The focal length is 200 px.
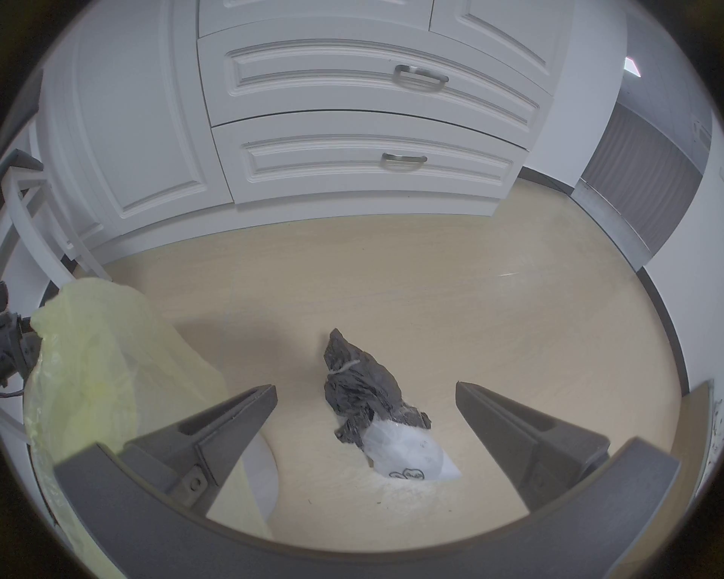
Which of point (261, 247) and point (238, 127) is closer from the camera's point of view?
point (238, 127)

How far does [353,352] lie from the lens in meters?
0.22

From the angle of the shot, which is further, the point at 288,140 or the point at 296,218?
the point at 296,218

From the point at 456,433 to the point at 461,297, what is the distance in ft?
0.85

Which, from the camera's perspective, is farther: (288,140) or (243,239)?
(243,239)

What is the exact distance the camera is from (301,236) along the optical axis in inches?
17.94

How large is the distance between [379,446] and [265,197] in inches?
19.97

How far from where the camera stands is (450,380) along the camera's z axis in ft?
0.94

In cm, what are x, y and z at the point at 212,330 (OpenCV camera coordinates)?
(-27.2, 7.5, 29.9)

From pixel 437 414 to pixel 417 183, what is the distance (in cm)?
50.4

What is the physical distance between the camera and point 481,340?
13.01 inches

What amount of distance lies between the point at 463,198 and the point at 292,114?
19.77 inches

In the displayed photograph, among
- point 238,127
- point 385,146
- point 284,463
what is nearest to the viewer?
point 284,463

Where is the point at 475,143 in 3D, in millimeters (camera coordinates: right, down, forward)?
(282, -363, 370)

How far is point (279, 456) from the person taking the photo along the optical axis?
8.08 inches

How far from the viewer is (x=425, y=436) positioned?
0.605ft

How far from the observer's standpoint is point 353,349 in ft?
0.75

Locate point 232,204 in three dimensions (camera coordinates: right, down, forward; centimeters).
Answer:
(-31.1, -20.4, 39.5)

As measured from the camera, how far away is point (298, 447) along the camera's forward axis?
217 millimetres

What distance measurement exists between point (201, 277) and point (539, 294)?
0.84m

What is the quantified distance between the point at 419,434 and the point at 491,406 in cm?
16.9

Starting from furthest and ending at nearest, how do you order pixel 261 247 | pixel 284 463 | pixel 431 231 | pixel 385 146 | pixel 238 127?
pixel 431 231, pixel 261 247, pixel 385 146, pixel 238 127, pixel 284 463

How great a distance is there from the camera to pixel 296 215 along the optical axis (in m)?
0.47
